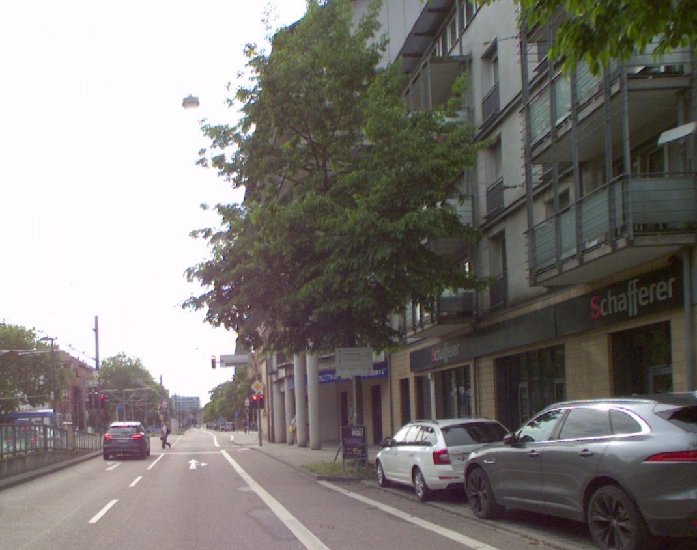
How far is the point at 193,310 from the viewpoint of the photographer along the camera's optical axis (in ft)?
58.7

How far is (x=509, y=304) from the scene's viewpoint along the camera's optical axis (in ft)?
65.6

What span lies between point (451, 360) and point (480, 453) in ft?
45.3

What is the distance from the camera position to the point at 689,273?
1341 centimetres

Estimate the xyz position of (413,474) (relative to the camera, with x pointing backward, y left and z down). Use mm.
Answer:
(-12303, -1226, 3756)

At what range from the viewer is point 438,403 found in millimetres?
24733

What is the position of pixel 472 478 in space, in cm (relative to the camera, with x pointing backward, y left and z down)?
(-987, -184, 303)

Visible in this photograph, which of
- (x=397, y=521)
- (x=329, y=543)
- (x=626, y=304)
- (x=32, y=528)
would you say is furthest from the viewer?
(x=626, y=304)

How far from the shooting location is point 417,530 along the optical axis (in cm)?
844

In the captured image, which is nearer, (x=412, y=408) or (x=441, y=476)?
(x=441, y=476)

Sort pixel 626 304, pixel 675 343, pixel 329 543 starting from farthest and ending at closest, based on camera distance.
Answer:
pixel 626 304, pixel 675 343, pixel 329 543

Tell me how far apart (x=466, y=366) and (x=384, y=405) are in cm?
843

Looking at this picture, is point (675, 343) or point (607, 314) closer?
point (675, 343)

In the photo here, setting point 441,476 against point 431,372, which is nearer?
point 441,476

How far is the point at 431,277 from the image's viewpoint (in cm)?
1961

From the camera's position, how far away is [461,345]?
73.6 ft

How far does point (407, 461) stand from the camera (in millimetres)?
12546

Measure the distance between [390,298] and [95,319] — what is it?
2252 cm

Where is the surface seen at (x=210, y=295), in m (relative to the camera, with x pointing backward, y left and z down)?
(-18.40, 4.02, 0.52)

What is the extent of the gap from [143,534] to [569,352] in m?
12.1

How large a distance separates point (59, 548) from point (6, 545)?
0.77 m

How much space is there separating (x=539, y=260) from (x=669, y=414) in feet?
29.9

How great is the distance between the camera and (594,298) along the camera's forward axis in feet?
52.1
